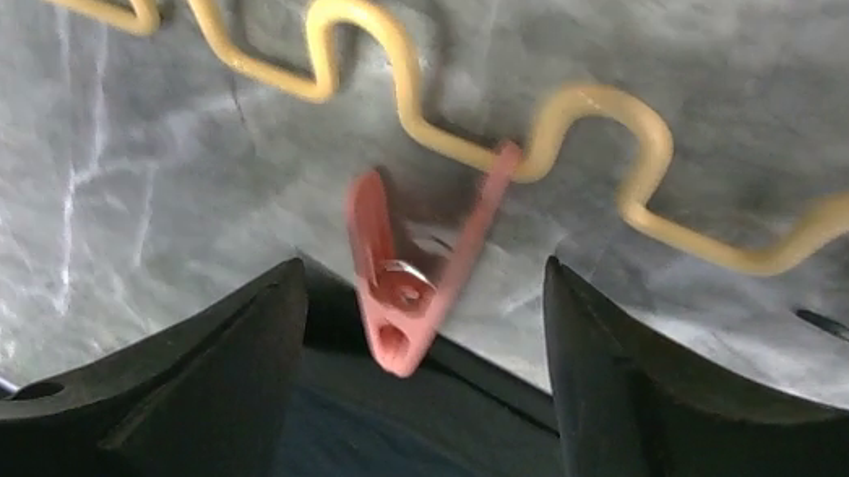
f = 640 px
Prompt: Which way, closer to the camera or farther from it, must the wavy bar at pixel (328, 33) be carried to arrive at the waistband at pixel (448, 461)?
Response: Farther.

Prompt: To put the waistband at pixel (448, 461) at the wavy bar at pixel (328, 33), which way in the frame must it move? Answer with up or down.
Response: Up.

Prompt: gripper stays still: does the wavy bar at pixel (328, 33) need to go right to line up with it?
Response: Yes.

